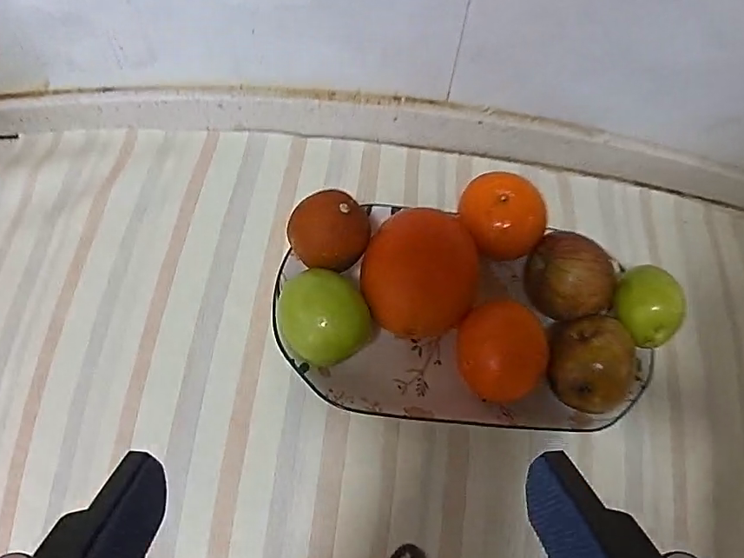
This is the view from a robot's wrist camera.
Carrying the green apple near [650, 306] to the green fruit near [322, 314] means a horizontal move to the left in the frame.
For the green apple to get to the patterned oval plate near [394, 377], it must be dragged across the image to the left.
